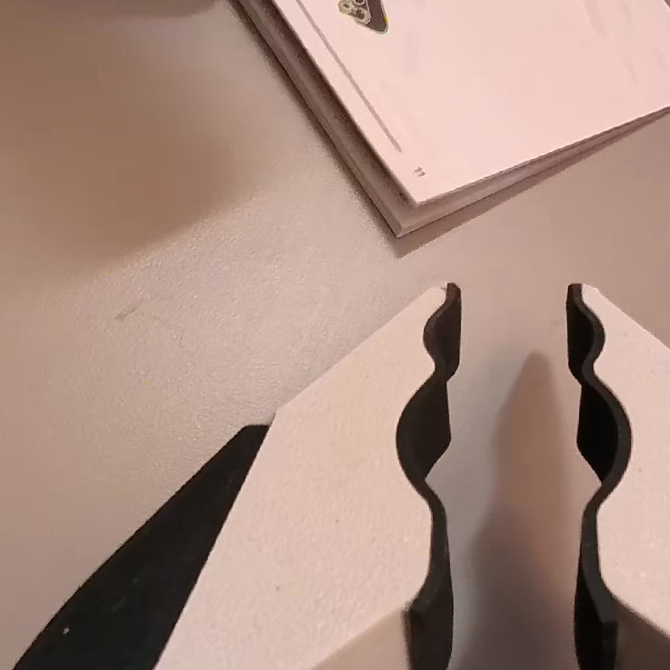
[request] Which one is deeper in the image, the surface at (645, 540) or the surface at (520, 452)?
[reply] The surface at (520, 452).
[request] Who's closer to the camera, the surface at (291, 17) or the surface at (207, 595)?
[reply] The surface at (207, 595).
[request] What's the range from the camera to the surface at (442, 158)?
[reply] 173 mm.
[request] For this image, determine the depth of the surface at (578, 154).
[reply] 183 mm.
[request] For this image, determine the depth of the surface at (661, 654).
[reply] 60 mm.
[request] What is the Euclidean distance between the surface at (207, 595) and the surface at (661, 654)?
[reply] 47 mm.
